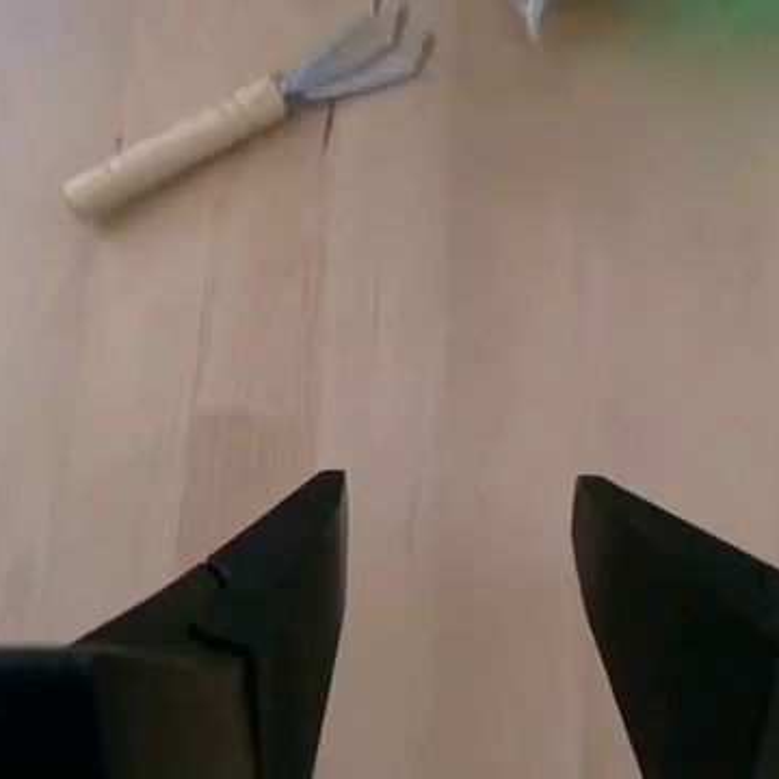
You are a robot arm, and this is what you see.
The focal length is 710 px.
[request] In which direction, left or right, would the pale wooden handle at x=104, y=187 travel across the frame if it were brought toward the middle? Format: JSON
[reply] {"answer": "right"}
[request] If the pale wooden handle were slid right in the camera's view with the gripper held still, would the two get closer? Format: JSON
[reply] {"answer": "yes"}
